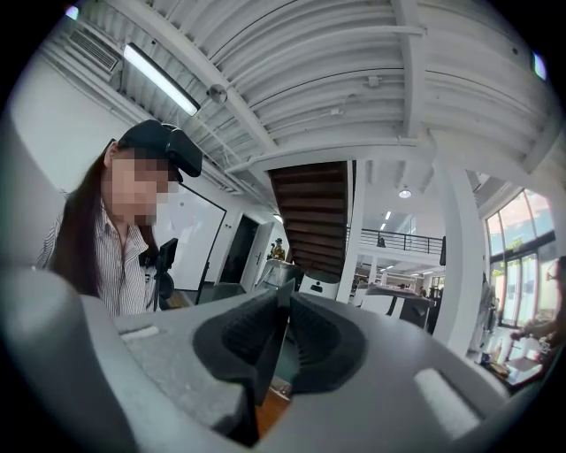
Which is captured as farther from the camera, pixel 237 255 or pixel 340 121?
pixel 237 255

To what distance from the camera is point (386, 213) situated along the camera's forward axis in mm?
5727

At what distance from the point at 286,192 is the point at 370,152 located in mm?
1438

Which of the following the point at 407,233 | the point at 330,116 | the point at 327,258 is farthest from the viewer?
the point at 407,233

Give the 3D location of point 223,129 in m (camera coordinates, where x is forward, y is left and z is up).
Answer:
(1.708, 0.939, 1.493)

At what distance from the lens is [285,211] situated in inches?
104.71

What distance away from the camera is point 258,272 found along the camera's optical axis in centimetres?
323.2

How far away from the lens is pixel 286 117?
1.335 metres

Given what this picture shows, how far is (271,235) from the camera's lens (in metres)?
3.536

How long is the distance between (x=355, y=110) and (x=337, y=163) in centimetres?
72.8

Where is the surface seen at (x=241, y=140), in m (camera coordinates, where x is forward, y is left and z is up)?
(1.862, 0.668, 1.361)

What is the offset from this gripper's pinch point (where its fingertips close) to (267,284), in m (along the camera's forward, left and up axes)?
(2.126, 0.283, -0.973)

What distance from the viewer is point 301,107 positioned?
3.859ft

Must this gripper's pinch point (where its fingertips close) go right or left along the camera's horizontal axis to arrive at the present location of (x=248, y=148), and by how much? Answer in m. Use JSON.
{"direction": "left", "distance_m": 0.584}

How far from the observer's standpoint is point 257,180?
236.7 cm

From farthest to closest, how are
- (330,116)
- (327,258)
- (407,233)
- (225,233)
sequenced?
(407,233), (225,233), (327,258), (330,116)

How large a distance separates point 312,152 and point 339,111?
54.8 centimetres

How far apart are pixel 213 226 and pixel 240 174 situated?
1.579 metres

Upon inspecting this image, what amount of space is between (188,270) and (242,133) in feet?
6.376

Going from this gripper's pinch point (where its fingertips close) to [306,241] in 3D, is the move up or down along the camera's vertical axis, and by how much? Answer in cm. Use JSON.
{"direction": "down", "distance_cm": 28.7}

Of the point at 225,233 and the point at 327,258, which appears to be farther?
the point at 225,233

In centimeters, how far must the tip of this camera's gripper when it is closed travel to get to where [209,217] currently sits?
135.5

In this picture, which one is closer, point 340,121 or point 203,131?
point 340,121

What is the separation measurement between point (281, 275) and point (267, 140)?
82.15 inches

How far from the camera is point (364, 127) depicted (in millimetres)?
1133

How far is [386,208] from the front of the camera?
18.185ft

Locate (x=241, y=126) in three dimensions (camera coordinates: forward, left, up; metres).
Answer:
(1.616, 0.603, 1.418)
